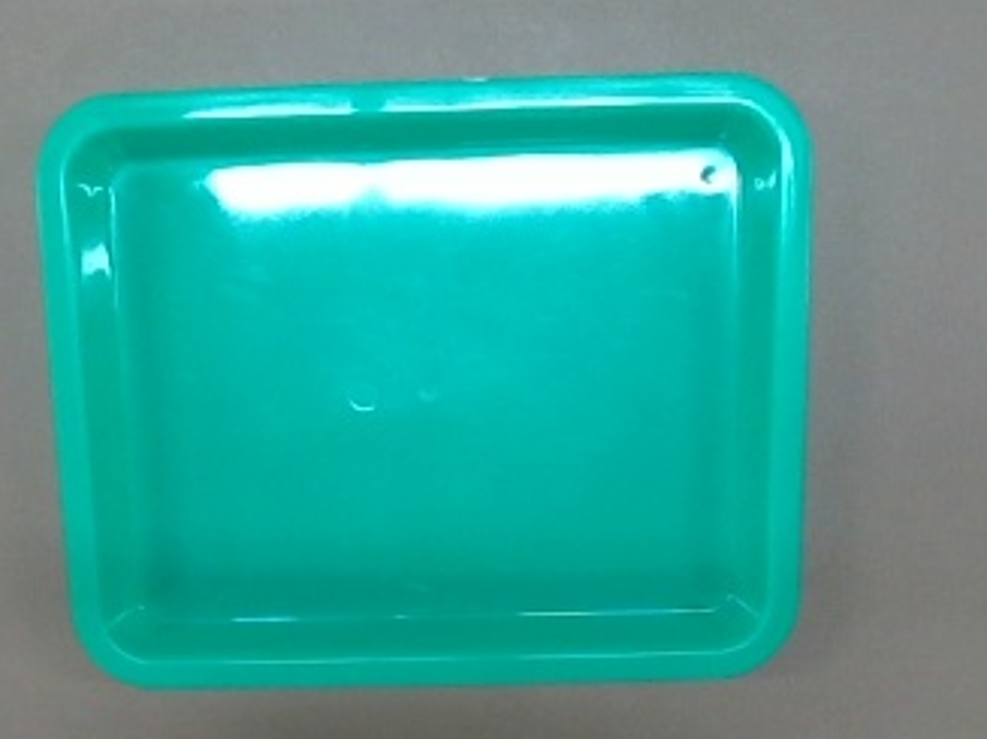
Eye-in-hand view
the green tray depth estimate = 539 mm.
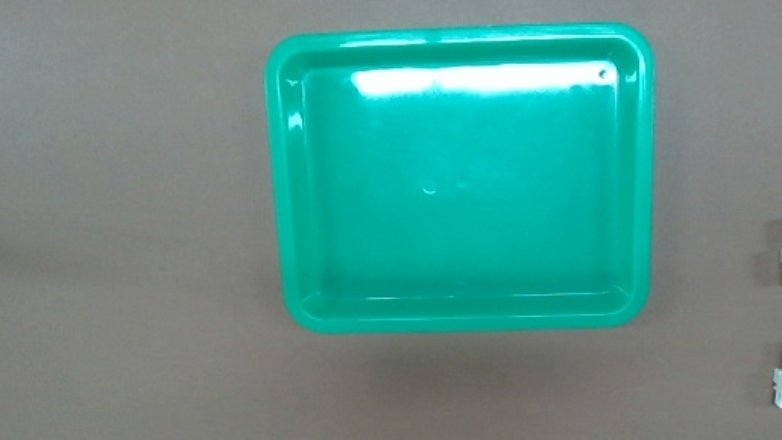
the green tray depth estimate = 539 mm.
